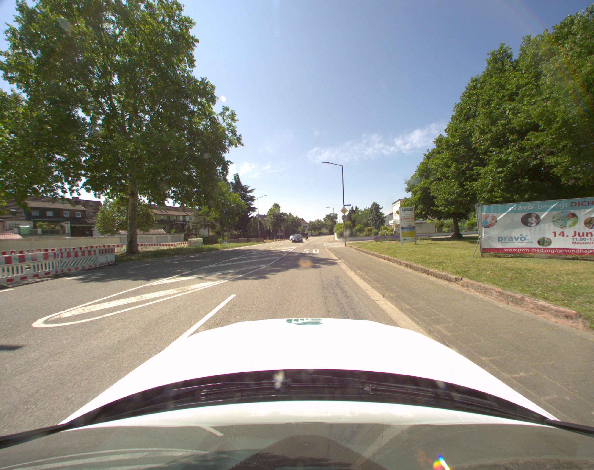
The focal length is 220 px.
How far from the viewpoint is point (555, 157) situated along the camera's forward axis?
8.90 m

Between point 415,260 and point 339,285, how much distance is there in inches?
149

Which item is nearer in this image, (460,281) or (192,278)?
(460,281)

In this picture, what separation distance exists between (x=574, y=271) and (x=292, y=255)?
13513 mm

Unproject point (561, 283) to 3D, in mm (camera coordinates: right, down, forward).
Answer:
(5148, 971, 4390)

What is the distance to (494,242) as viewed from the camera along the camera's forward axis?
8177mm

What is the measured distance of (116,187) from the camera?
14898 millimetres

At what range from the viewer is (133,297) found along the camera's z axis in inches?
218

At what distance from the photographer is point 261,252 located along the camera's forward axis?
20857 millimetres

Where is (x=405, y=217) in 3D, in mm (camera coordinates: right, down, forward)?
(8162, -1263, 17331)

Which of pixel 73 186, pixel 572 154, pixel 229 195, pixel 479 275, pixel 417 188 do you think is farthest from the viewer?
pixel 229 195

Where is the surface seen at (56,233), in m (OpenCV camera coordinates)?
(-45.34, -0.12, 41.25)

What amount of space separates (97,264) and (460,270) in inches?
619

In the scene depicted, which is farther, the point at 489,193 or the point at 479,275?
the point at 489,193

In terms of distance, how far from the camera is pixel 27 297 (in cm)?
580

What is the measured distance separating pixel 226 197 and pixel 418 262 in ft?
138

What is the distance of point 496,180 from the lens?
1261cm

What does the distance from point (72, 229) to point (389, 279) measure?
67.9 meters

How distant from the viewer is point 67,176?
48.3ft

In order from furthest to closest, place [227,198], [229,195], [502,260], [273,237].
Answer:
[273,237] → [229,195] → [227,198] → [502,260]

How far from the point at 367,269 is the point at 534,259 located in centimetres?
532

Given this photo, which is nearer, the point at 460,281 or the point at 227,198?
the point at 460,281

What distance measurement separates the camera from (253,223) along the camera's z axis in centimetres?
5797
